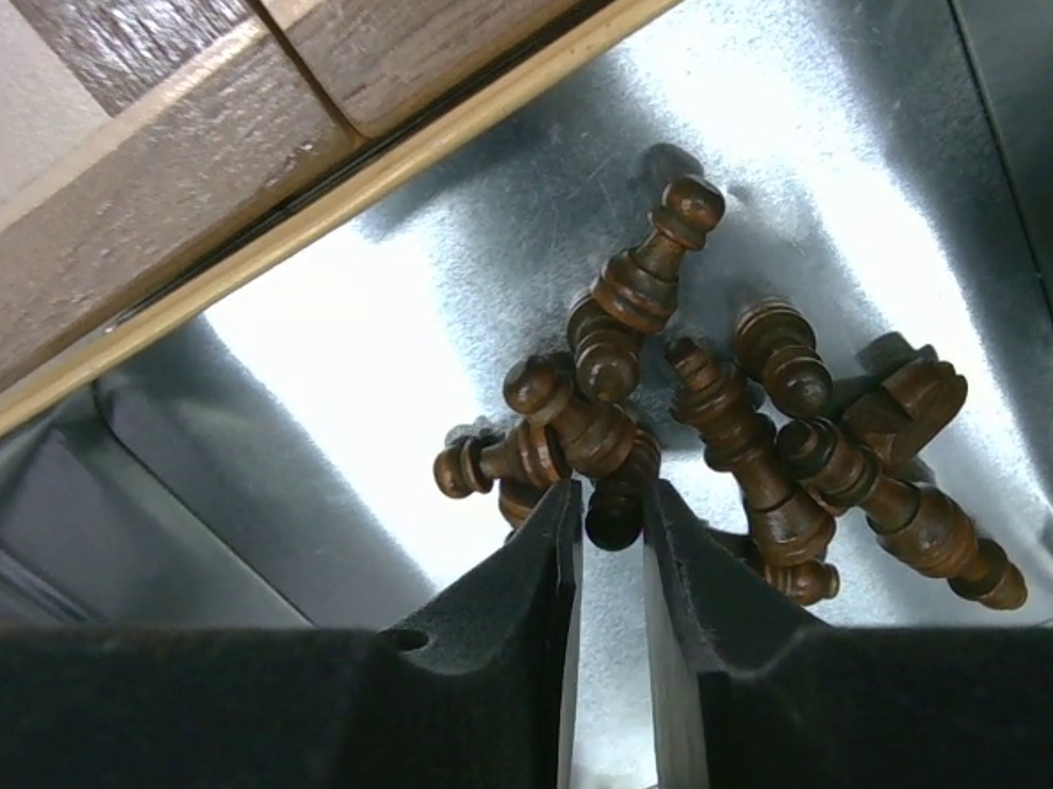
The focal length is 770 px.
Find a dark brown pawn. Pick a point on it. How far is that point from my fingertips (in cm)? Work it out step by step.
Where the fingertips would meet: pixel (612, 495), depth ≈ 15.0 cm
Dark brown pawn: pixel (635, 289), depth ≈ 13.8 cm
Ahead = object depth - fingertip depth = 13.8 - 15.0 = -1.2 cm
Right of the fingertips ≈ 0.4 cm
Down from the fingertips ≈ -3.8 cm
Distance = √(ahead² + right² + down²) = √((-1.2)² + 0.4² + (-3.8)²) = 4.0 cm
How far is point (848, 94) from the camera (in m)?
0.14
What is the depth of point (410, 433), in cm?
16.7
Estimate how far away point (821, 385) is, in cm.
14.0
